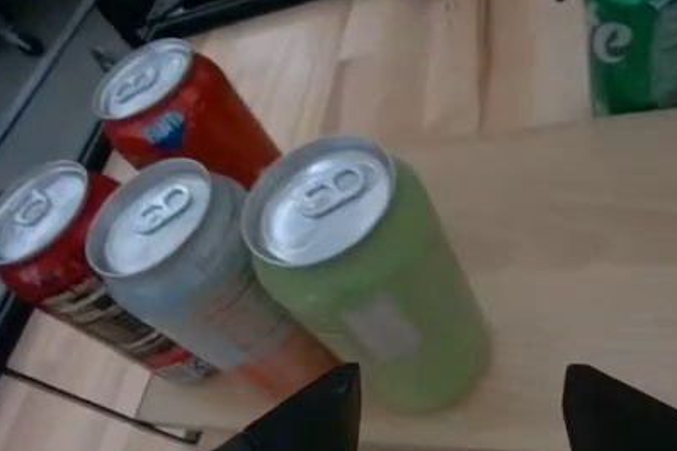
If the pale can at (165, 249) must leave the photo by the nearest side, which way does it travel, left or right?

Left

Suppose a robot labels objects in order along a horizontal pass, and the green can at (358, 268) gets an earlier label than the pale can at (165, 249). Did it start at the left or right?

Right

